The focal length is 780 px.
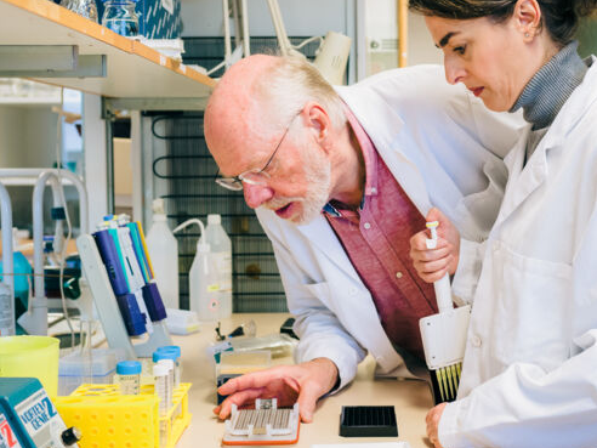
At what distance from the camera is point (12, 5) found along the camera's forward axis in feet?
2.75

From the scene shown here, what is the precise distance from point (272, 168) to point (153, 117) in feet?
3.39

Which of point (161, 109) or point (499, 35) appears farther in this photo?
point (161, 109)

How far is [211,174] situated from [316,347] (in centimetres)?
99

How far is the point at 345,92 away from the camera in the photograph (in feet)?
5.78

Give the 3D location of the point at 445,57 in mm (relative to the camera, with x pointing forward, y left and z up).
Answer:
(1399, -266, 300)

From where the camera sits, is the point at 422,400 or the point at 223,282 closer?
the point at 422,400

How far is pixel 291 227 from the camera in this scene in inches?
69.2

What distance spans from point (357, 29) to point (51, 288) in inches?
48.6

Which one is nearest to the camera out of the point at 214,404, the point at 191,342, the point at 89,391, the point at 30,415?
the point at 30,415

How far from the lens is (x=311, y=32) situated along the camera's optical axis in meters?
2.49

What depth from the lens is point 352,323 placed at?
1.71 meters

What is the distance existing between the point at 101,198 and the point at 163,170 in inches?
8.4

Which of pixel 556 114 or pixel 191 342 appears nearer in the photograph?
pixel 556 114

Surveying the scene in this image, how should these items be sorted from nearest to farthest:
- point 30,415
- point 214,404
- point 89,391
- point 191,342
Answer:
point 30,415 → point 89,391 → point 214,404 → point 191,342

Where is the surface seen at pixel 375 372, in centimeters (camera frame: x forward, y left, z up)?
(176, -17, -33)

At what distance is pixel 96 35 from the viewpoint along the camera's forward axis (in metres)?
1.09

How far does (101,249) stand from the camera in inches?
63.6

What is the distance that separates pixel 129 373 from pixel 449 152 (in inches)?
33.8

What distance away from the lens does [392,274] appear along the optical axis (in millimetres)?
1729

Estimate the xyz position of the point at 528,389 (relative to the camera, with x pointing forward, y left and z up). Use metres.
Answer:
(1.19, -0.35, -0.25)

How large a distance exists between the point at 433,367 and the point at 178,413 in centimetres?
48

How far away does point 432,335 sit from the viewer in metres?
1.46
